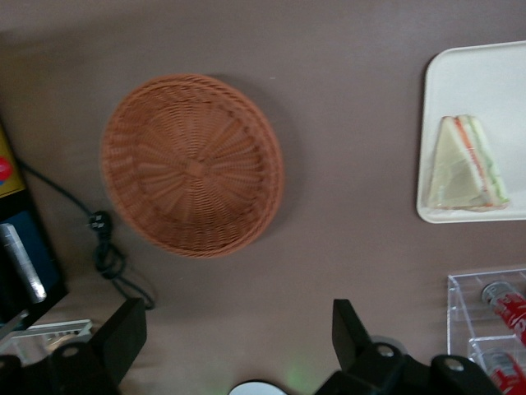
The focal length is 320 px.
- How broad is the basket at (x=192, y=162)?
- That'd be about 28.9 centimetres.
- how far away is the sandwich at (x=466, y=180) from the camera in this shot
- Somewhere near 43.7 centimetres.
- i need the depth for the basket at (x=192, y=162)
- 53.0 centimetres or so.
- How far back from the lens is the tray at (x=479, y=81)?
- The camera is 45.9 centimetres from the tray at (x=479, y=81).
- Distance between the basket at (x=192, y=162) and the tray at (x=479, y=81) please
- About 45.0 centimetres apart.
